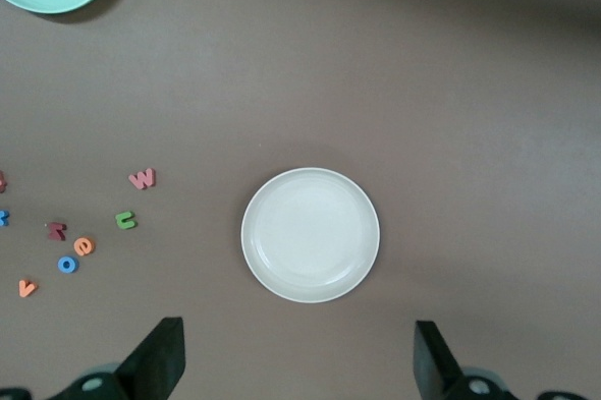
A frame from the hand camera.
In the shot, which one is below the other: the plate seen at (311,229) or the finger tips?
the finger tips
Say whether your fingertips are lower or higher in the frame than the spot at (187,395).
higher
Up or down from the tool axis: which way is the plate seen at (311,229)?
down
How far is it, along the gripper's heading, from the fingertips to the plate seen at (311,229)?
roughly 41.7 cm
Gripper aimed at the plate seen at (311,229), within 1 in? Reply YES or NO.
NO
